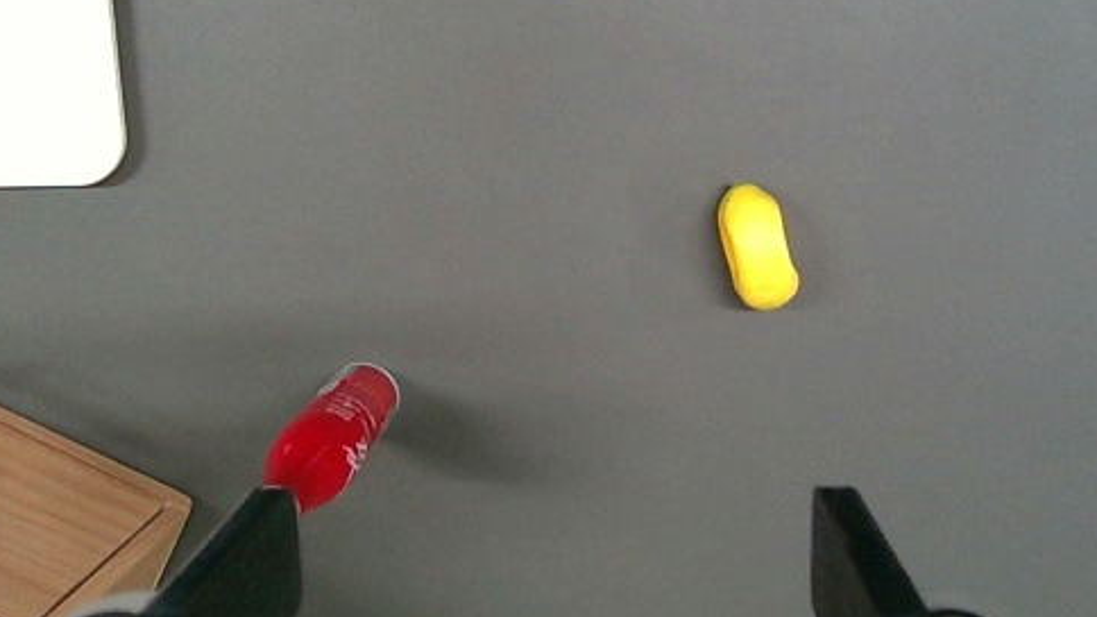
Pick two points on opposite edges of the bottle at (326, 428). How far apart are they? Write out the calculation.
Physical size ≈ 4.7 cm
Opposite edges: (303, 411), (363, 455)
Size in the image = √((363 - 303)² + (455 - 411)²) = 74 px
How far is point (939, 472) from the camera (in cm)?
64.8
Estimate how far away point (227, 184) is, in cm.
61.6
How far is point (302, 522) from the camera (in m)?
0.66
